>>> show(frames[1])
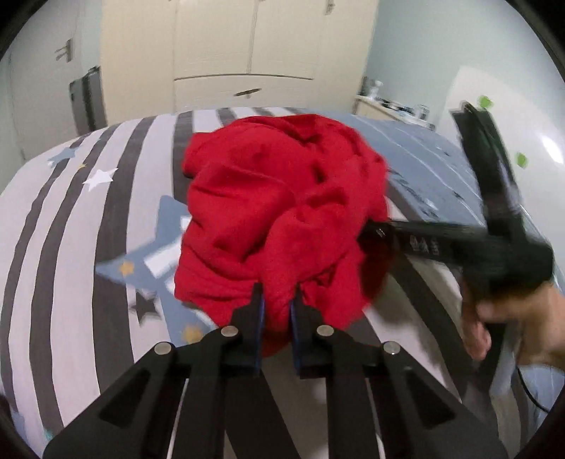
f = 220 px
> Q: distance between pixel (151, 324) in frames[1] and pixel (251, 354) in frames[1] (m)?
About 0.129 meters.
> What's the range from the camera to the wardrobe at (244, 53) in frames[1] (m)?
About 0.872 meters.
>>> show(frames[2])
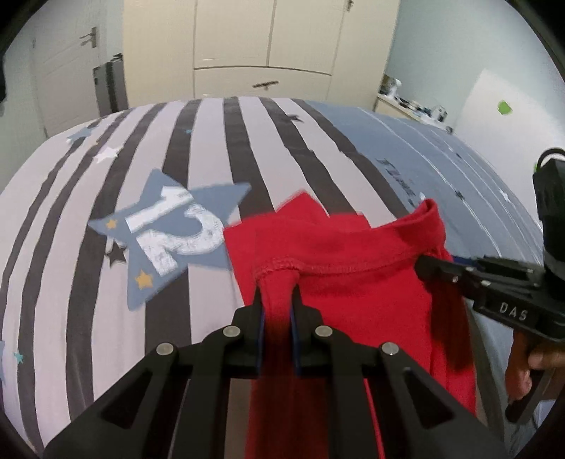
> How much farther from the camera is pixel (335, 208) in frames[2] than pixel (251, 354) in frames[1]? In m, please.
0.154 meters.
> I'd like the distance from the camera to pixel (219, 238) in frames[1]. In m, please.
About 0.132 meters.
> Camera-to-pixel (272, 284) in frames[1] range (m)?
About 0.105 meters.
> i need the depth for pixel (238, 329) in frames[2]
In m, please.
About 0.078 meters.
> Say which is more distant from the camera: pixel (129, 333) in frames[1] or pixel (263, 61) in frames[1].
Pixel (263, 61) in frames[1].
